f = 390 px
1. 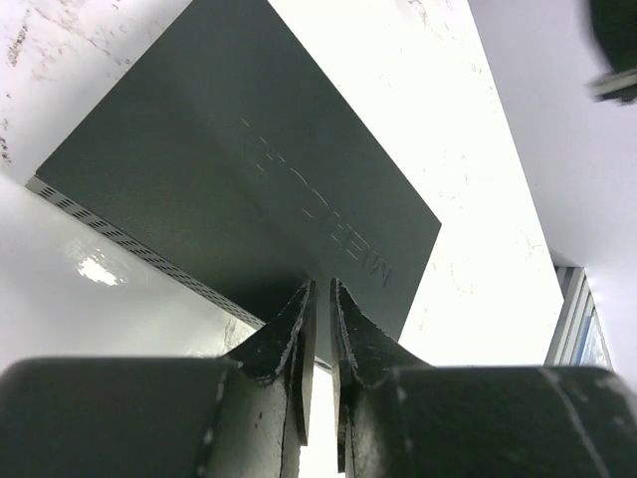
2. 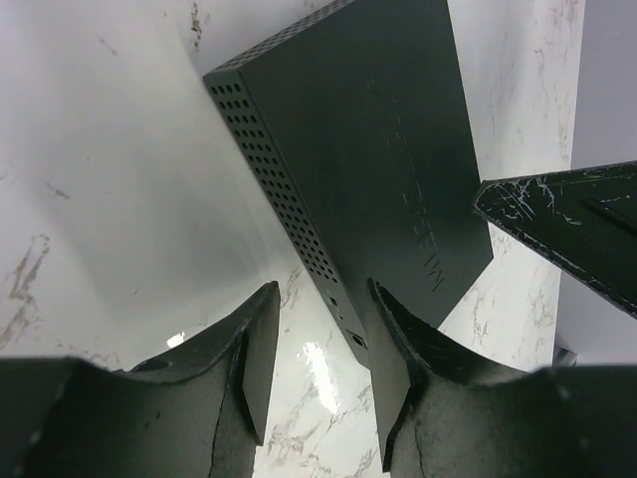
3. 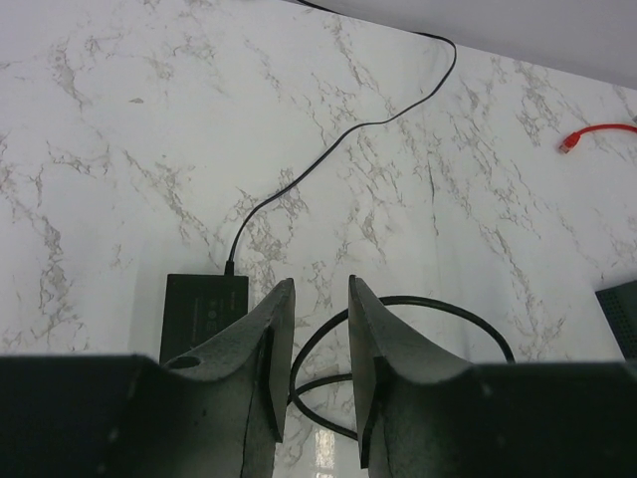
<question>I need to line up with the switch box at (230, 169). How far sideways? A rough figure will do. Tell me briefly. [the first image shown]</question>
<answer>30 mm to the left, approximately.</answer>
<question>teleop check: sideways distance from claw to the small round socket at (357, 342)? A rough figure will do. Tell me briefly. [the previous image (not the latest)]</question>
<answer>Maybe 18 mm to the right.</answer>
